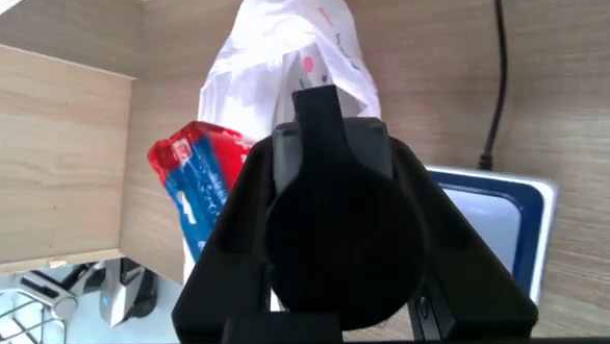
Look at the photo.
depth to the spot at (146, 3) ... 586 millimetres
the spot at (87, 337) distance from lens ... 2234 millimetres
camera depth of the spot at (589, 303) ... 226 millimetres
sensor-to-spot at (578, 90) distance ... 236 millimetres
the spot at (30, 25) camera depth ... 463 millimetres
